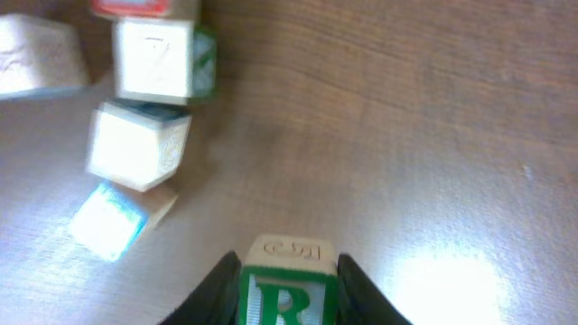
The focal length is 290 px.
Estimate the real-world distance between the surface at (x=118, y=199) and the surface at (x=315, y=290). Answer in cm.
Roughly 10.6 centimetres in a straight line.
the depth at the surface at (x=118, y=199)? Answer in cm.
Looks like 13.5 centimetres.
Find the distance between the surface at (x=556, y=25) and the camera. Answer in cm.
Maybe 12.1 centimetres.
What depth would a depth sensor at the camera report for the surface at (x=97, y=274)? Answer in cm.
About 18.1 centimetres.
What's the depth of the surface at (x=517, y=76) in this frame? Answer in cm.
The surface at (x=517, y=76) sits about 12.8 centimetres away.
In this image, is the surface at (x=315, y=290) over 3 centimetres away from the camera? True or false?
True.
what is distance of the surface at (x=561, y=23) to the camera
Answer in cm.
The surface at (x=561, y=23) sits about 12.1 centimetres away.
